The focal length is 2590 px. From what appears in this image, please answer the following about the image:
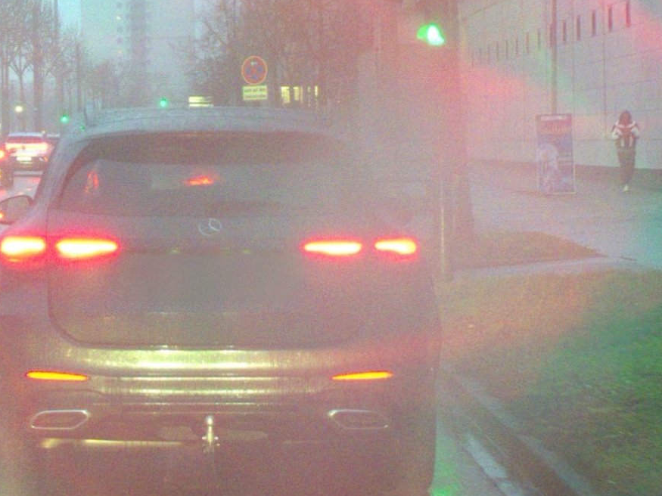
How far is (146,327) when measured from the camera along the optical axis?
9.51 meters

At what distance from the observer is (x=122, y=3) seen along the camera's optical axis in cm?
957

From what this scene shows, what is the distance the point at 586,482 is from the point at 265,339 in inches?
66.0

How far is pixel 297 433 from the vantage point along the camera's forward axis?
9552mm

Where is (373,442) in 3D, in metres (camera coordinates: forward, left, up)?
(9.56, -0.16, -0.71)

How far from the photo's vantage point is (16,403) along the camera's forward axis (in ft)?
31.1

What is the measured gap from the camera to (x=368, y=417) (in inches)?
377

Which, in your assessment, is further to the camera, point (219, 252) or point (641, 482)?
point (641, 482)

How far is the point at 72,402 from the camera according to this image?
9517 millimetres

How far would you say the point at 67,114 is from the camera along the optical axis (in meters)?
9.53

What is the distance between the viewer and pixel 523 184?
9.57 m

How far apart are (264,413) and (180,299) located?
52 centimetres

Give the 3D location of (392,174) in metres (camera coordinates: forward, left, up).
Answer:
(9.57, -0.23, 0.27)

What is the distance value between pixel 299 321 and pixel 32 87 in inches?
51.7

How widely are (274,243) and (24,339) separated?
99 cm

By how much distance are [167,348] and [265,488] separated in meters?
0.63

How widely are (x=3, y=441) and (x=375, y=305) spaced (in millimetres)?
1458

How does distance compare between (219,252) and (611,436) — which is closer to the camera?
(219,252)

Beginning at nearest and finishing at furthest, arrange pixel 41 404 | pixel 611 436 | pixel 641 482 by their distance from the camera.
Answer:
pixel 41 404 → pixel 641 482 → pixel 611 436

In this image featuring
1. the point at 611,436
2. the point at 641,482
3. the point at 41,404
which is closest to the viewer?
the point at 41,404

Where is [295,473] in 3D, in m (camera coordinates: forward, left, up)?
(9.56, 0.13, -0.82)

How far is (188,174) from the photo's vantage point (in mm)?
9562

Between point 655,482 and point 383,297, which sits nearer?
point 383,297
